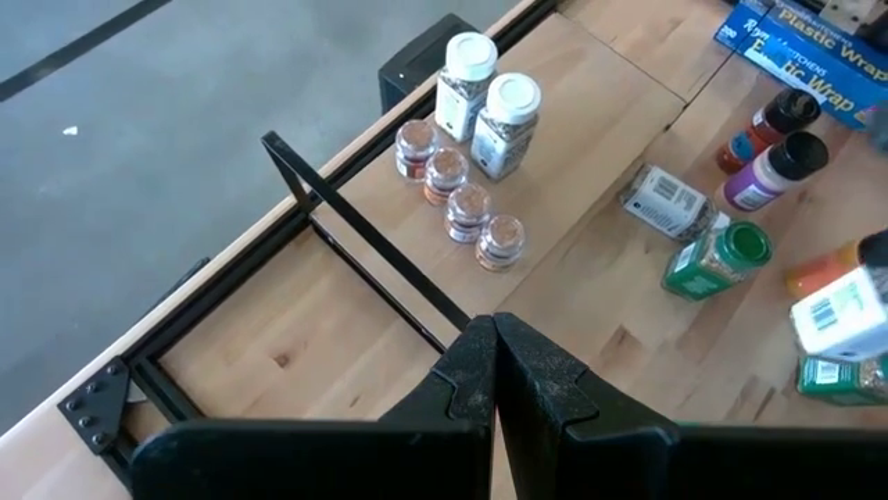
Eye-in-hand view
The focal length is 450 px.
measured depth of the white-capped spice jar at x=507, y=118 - 38.0 cm
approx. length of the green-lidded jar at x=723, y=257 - 11.2 cm
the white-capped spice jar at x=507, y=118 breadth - 5.0 cm
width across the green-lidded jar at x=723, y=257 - 5.4 cm
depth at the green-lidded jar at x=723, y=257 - 39.9 cm
